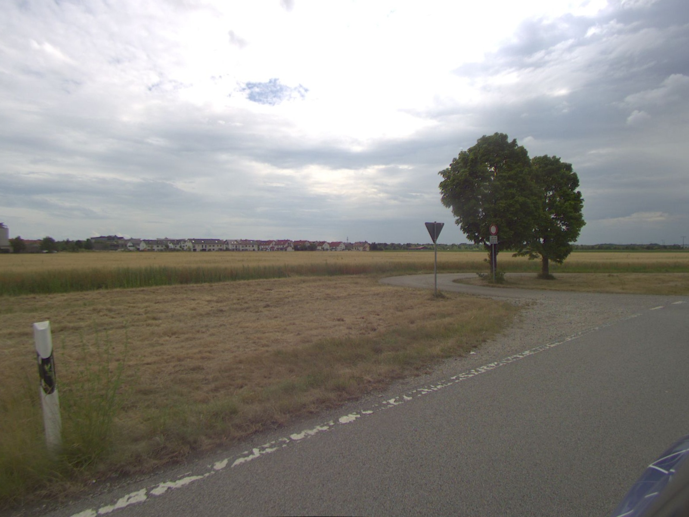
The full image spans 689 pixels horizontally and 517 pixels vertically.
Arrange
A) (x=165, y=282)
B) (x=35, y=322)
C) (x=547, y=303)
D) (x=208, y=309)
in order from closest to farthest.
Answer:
(x=35, y=322), (x=208, y=309), (x=547, y=303), (x=165, y=282)

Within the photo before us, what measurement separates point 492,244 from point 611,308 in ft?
44.1

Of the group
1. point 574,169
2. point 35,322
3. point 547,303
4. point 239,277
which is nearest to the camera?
point 35,322

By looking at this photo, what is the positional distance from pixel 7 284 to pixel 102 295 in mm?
4266

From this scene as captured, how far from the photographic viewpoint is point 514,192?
78.8 ft

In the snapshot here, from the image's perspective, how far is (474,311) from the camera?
36.7 feet

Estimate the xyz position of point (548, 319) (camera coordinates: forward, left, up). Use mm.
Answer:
(10617, -4890, -1418)

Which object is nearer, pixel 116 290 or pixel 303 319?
pixel 303 319

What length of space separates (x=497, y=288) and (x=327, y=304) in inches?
415

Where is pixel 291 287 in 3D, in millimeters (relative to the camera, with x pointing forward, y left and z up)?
(17898, 2230, -1179)

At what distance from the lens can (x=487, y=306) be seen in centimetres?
1312

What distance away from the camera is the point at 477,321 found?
9728mm

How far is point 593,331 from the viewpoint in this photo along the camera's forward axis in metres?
8.71

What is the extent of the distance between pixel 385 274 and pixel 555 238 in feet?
40.2

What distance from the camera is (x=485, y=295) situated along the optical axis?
16769mm

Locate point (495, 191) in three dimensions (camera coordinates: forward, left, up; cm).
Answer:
(2427, -837, 355)

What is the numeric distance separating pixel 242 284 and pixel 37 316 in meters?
10.3

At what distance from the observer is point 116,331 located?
28.9 feet

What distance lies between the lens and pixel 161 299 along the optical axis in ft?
43.5

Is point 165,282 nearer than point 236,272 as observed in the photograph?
Yes

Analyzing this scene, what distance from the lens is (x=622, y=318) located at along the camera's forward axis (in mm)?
10433

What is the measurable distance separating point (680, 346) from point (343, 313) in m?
6.78

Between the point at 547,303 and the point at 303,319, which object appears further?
the point at 547,303
